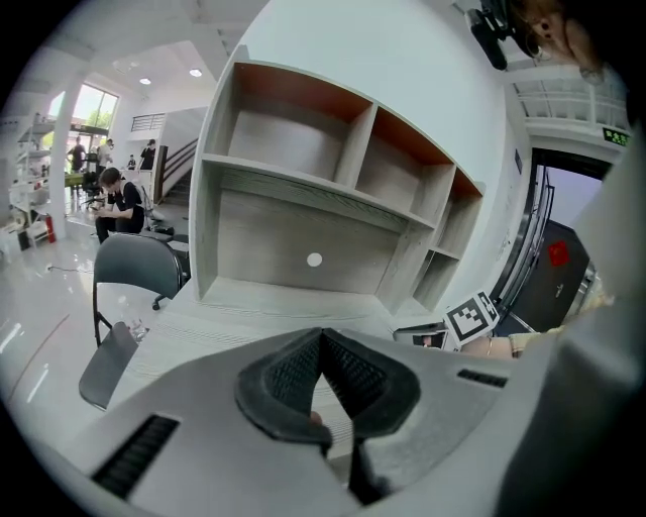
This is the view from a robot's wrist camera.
Measured from the camera, pixel [250, 203] is 38.2 centimeters away.
The difference in camera distance, pixel [388, 316] minus pixel [281, 186], is 12.4 centimeters.
The Euclidean distance from pixel [287, 277] to pixel [422, 260] measures 45.1 centimeters.
Pixel [422, 260] appears at a camera distance of 43.7 centimeters.
From where the picture was taken, pixel [436, 211] is about 39.8 centimeters away.
Of the two, pixel [425, 276] and pixel [287, 277], the one nearest the camera is pixel [287, 277].
